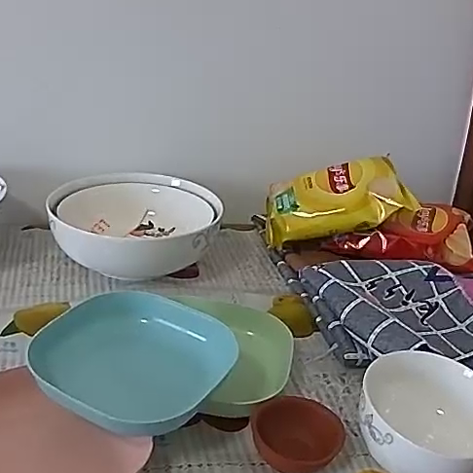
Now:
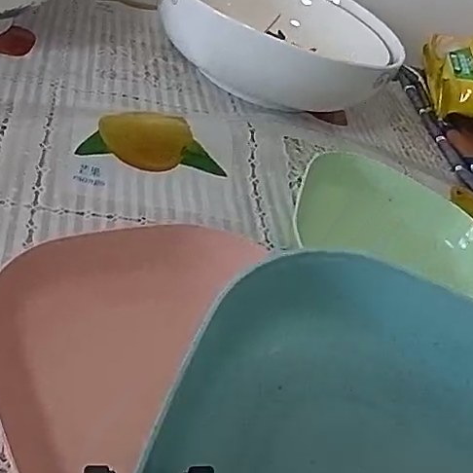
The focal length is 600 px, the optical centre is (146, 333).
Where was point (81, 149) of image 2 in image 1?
[3, 333]
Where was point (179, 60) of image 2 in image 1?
[74, 264]
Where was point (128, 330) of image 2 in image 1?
[24, 420]
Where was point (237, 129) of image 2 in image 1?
hidden
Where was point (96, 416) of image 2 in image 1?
[6, 461]
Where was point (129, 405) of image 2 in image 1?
[23, 454]
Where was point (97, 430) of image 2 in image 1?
[6, 467]
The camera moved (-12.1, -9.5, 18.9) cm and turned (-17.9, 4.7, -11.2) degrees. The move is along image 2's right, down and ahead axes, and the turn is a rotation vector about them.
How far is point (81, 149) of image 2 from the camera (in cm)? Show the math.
In image 1: (3, 333)
Lens distortion: too large to triangulate
Depth ≈ 31.5 cm
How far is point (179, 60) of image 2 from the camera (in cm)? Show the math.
In image 1: (74, 264)
Lens distortion: too large to triangulate
Depth ≈ 42.4 cm
